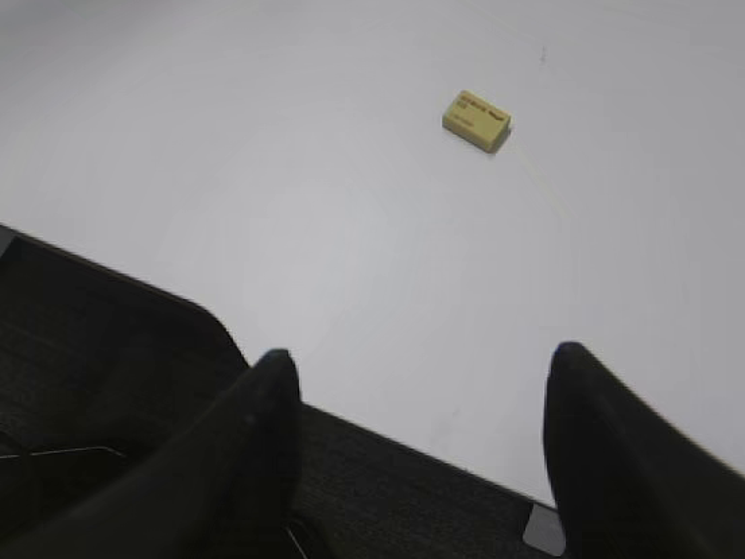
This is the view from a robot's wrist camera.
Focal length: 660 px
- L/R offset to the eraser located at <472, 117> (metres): right: 0.029
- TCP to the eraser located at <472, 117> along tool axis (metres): 0.258
